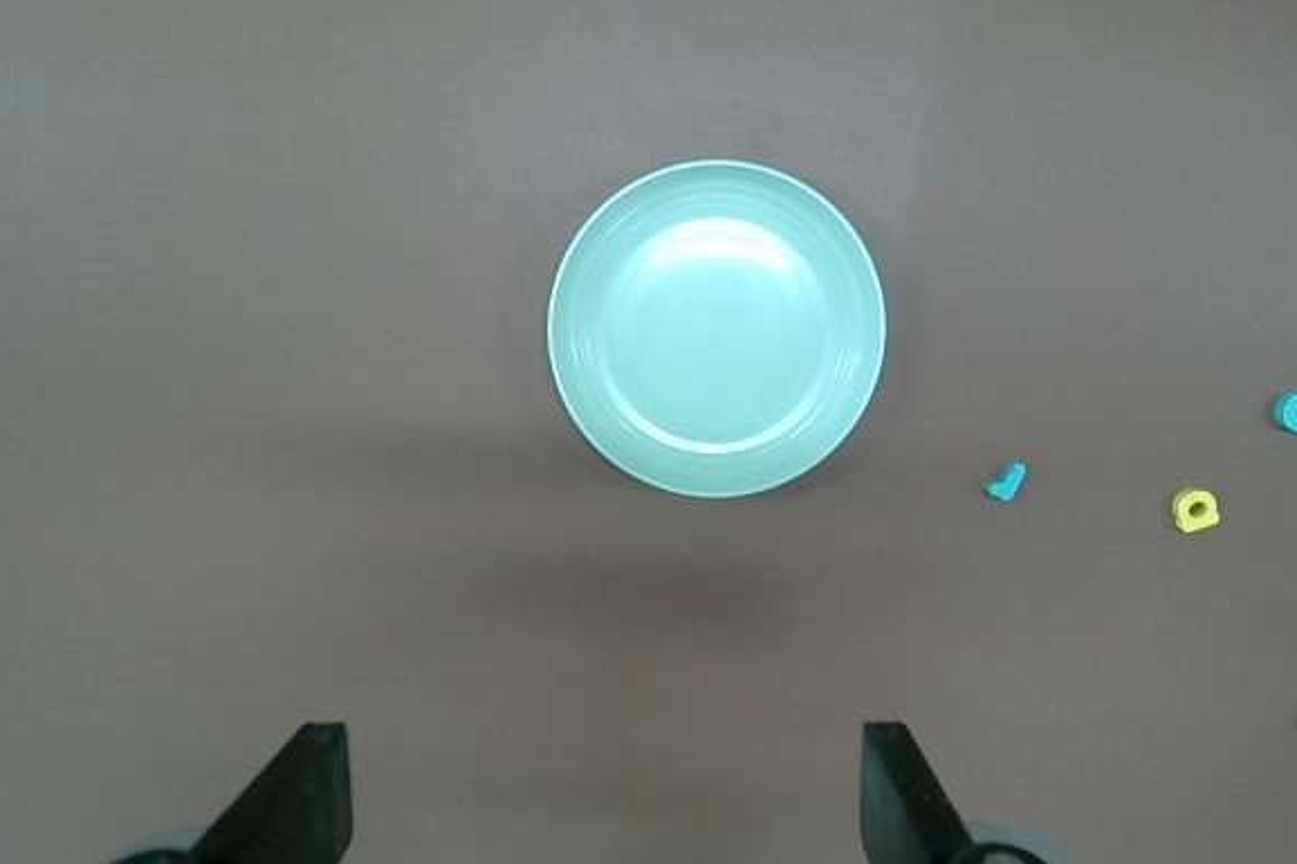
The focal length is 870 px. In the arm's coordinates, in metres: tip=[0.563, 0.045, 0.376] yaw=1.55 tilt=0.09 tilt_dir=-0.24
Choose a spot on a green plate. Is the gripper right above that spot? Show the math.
Green plate: at (716, 331)
Going straight down, the gripper lands at: (657, 404)
Offset right in the image: about 0.036 m
Offset up in the image: about 0.044 m
Image right, in the arm's axes = (cos(yaw), sin(yaw)) = (cos(1.55), sin(1.55)) = (0.021, 1.000)
Image up, in the arm's axes = (-sin(yaw), cos(yaw)) = (-1.000, 0.021)
Move = offset right * image right + offset up * image up = 0.036 * (0.021, 1.000) + 0.044 * (-1.000, 0.021) = (-0.043, 0.037) m
Goal = tip + move = (0.563, 0.045) + (-0.043, 0.037) = (0.520, 0.082) m
Length of the move = sqrt((-0.043)^2 + 0.037^2) = 0.057 m
Lined up (within 0.02 m)? 0.057 >= 0.02, so no
